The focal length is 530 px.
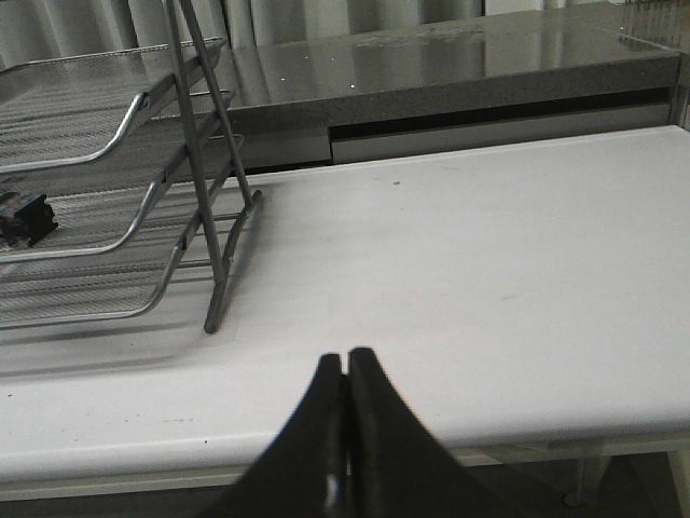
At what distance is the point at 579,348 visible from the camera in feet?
1.22

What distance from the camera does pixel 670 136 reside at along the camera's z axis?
0.68m

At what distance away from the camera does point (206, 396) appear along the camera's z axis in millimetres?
376

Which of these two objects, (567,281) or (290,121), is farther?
(290,121)

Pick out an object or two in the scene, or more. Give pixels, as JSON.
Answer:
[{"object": "rack", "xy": [120, 193]}]

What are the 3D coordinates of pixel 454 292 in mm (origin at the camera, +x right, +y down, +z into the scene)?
(95, 39, 446)

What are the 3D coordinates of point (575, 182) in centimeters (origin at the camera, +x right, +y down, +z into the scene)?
(26.3, -7.2, 60.2)

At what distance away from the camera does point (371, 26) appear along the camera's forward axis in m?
1.33

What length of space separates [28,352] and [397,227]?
1.174ft

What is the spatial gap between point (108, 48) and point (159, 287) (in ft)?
3.74

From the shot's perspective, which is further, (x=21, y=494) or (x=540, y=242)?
(x=540, y=242)

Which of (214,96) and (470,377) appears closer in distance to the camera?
(470,377)

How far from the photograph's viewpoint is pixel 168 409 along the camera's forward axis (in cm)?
37.0

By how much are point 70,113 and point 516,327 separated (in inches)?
17.38

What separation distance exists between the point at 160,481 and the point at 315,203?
0.37m

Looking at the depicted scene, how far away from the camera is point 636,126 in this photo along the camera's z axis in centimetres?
71.8

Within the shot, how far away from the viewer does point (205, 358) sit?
41.3 cm

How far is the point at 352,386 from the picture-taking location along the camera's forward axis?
0.09 meters
